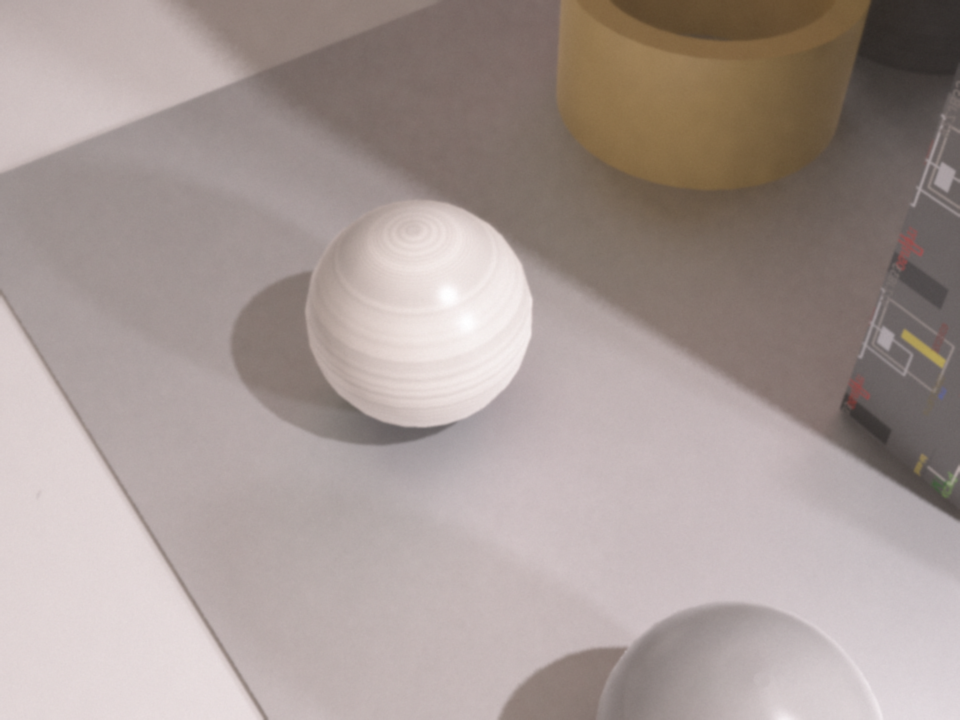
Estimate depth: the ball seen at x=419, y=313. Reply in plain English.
Looking through the camera, the ball seen at x=419, y=313 is about 27.6 centimeters away.
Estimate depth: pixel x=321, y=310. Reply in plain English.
Looking through the camera, pixel x=321, y=310 is about 28.7 centimeters away.
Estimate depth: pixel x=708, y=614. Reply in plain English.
Looking through the camera, pixel x=708, y=614 is about 22.6 centimeters away.
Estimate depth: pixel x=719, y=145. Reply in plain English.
Looking through the camera, pixel x=719, y=145 is about 36.5 centimeters away.
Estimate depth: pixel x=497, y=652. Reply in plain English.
Looking through the camera, pixel x=497, y=652 is about 27.4 centimeters away.
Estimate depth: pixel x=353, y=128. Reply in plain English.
Looking through the camera, pixel x=353, y=128 is about 39.9 centimeters away.
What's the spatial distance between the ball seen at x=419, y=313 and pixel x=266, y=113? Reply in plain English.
The real-world distance between the ball seen at x=419, y=313 and pixel x=266, y=113 is approximately 15.9 centimeters.
